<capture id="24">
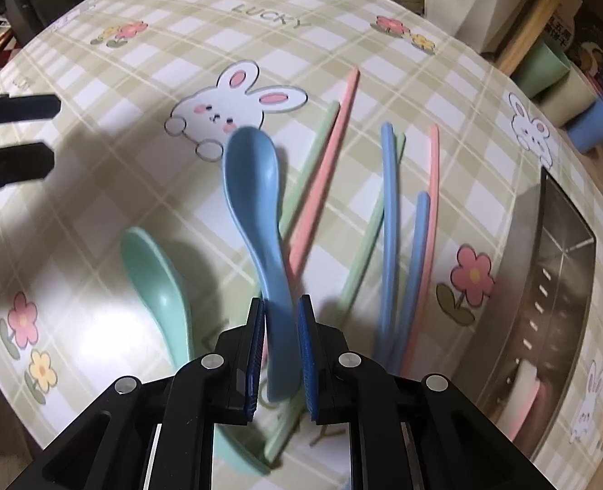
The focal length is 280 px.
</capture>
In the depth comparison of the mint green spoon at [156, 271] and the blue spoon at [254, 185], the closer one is the mint green spoon.
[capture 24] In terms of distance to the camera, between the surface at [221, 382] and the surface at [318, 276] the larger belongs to the surface at [318, 276].
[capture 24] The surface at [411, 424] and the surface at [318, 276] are 97 millimetres apart.
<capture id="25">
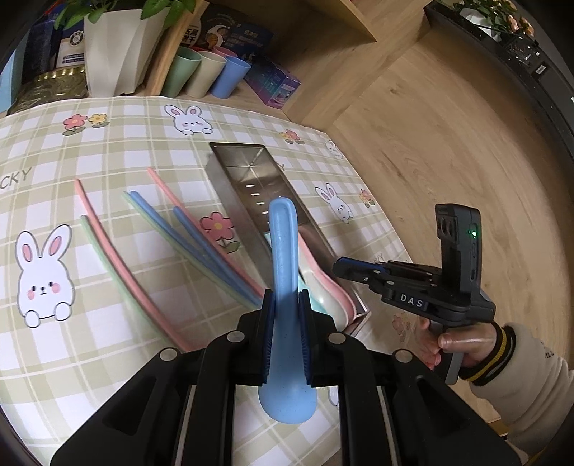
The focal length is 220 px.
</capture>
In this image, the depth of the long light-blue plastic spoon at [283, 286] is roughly 112 millimetres.
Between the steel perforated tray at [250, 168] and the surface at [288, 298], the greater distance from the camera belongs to the steel perforated tray at [250, 168].
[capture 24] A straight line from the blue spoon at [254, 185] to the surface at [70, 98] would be 222 millimetres long.
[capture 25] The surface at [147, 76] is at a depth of 285 millimetres.
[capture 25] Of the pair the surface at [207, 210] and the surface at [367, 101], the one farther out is the surface at [367, 101].
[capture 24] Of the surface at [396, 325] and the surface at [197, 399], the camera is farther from the surface at [396, 325].
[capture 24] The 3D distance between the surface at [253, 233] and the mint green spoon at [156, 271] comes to 55 millimetres.
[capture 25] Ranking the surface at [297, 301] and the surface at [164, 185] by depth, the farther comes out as the surface at [164, 185].
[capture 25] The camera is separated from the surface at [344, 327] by 238 millimetres.
